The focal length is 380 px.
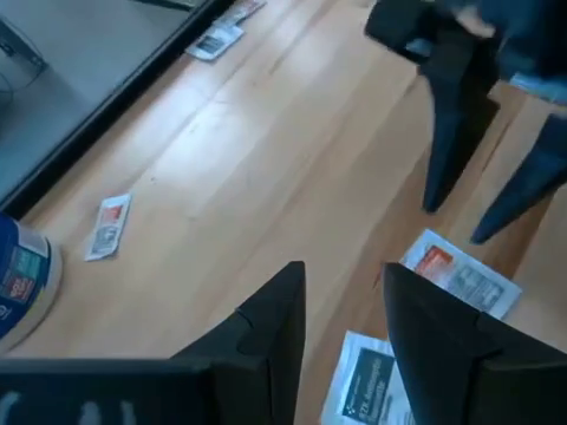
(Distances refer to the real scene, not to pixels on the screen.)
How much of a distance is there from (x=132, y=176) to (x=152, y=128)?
0.06 meters

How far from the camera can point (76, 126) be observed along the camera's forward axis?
1.428 feet

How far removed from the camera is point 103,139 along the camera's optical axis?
1.417ft

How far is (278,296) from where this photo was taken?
0.264 ft

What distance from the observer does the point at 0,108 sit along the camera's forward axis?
2.81m

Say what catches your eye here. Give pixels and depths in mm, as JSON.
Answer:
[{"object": "dark-print packet", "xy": [365, 378], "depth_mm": 210}]

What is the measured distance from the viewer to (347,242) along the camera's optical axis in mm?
259

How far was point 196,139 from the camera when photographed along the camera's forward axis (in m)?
0.38

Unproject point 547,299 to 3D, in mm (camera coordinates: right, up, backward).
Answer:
(145, -48, -197)

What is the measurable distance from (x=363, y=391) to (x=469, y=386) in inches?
6.50

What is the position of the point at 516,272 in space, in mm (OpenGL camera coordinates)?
(135, -34, -209)

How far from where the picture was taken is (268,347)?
0.06 metres

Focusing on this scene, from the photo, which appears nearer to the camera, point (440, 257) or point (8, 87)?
point (440, 257)

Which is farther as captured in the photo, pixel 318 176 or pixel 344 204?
pixel 318 176

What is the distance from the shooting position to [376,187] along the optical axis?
0.27 m

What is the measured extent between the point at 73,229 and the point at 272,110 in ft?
0.70

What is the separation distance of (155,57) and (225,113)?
0.15 meters

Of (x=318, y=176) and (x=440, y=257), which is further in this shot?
(x=318, y=176)
